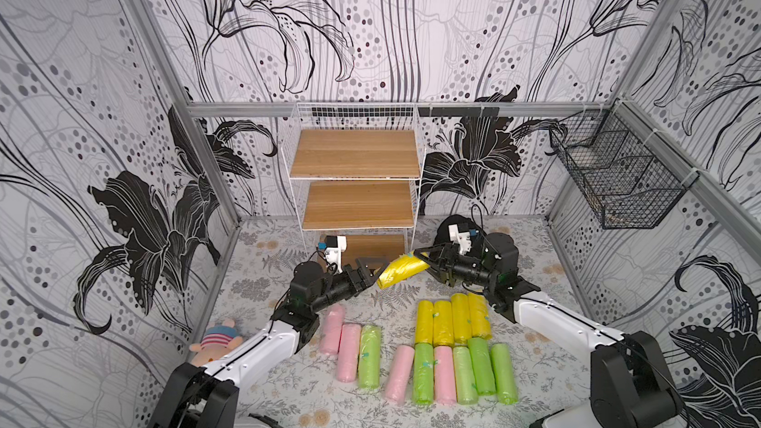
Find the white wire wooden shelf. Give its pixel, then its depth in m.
(353, 170), 0.758 m
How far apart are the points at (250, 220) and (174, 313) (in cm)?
44.5
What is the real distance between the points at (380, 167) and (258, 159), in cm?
51.6
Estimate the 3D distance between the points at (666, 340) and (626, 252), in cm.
24.6
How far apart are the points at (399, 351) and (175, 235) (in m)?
0.69
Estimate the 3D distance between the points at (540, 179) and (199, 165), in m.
1.13
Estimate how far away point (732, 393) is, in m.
0.63
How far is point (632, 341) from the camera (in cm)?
47.9
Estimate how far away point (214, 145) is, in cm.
103.6
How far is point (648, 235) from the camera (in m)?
0.84
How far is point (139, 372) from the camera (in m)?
0.79
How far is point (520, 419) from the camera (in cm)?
80.1
